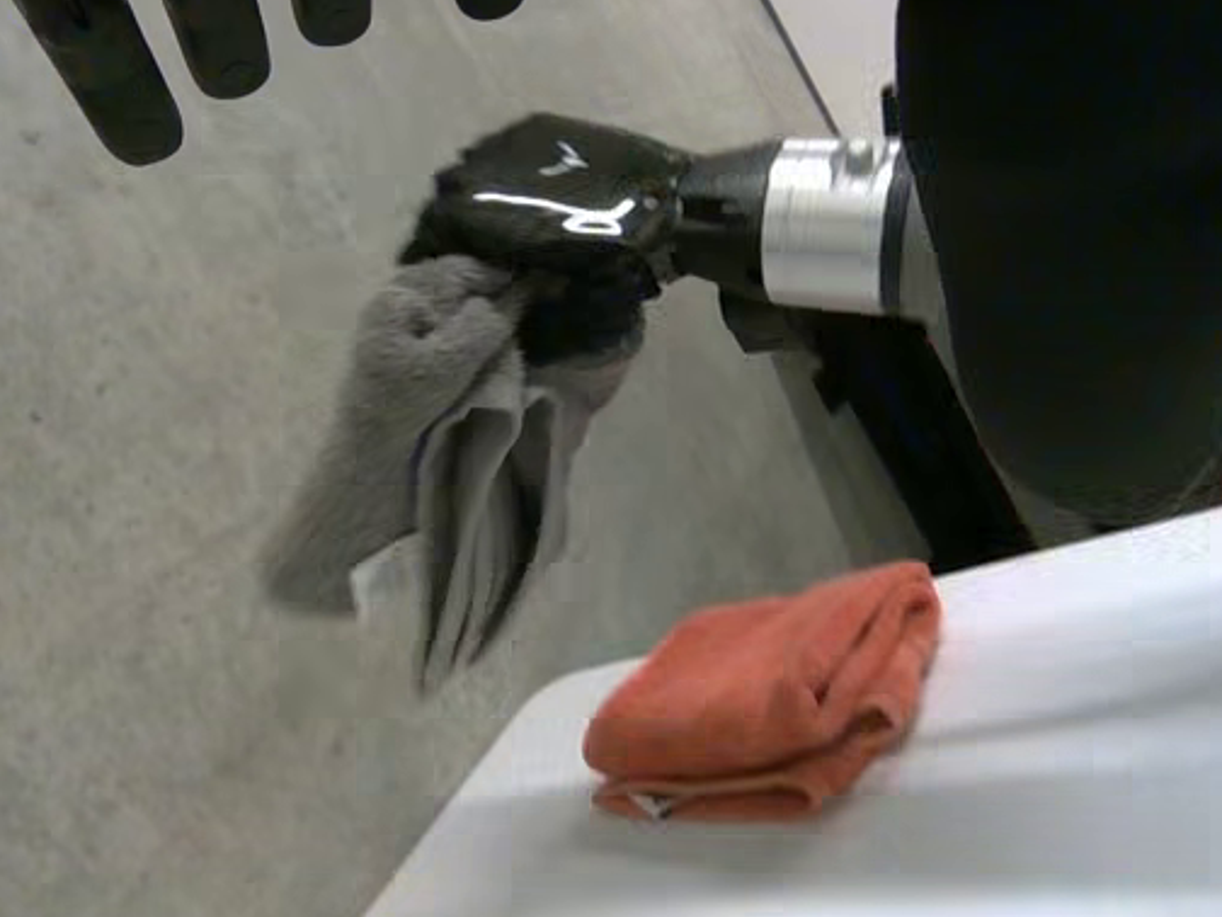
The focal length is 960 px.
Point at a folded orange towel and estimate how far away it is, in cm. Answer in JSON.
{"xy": [777, 699], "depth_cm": 54.7}
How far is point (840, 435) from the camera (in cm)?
183.0
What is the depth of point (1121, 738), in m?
0.473
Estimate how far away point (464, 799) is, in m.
0.806
